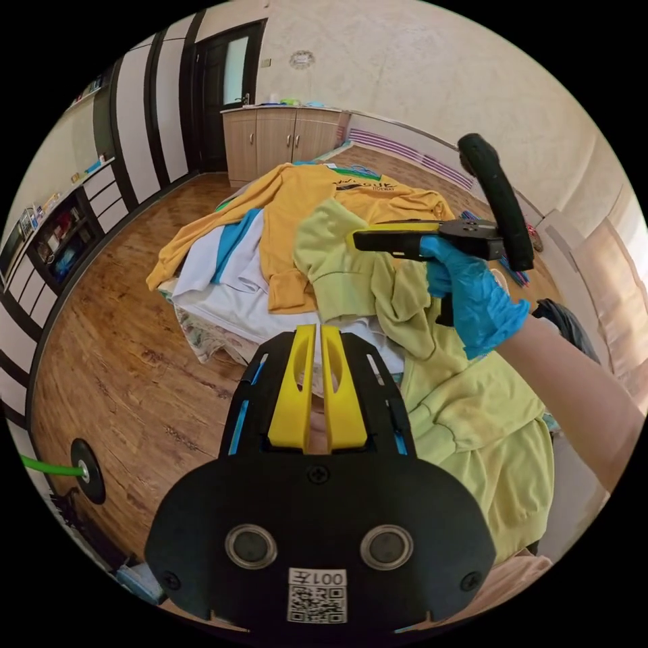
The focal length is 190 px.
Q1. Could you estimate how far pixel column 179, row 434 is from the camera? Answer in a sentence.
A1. Pixel column 179, row 434 lies at roughly 27.0 inches from the camera.

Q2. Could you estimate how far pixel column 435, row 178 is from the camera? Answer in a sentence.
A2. Pixel column 435, row 178 lies at roughly 51.9 inches from the camera.

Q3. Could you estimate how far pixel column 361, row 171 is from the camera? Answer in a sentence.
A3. Pixel column 361, row 171 lies at roughly 27.2 inches from the camera.

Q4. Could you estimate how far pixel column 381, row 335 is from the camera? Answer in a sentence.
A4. Pixel column 381, row 335 lies at roughly 13.2 inches from the camera.

